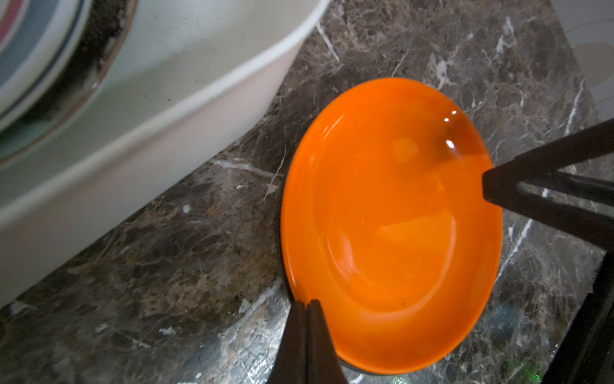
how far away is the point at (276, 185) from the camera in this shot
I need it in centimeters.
Approximately 12.9 cm.
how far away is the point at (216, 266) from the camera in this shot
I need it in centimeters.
Approximately 11.6 cm.
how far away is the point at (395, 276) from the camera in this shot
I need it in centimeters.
Approximately 13.3 cm.
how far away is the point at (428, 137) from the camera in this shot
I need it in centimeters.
Approximately 14.2 cm.
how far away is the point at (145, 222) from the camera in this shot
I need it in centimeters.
Approximately 10.7 cm.
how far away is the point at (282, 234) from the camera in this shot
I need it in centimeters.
Approximately 9.8 cm.
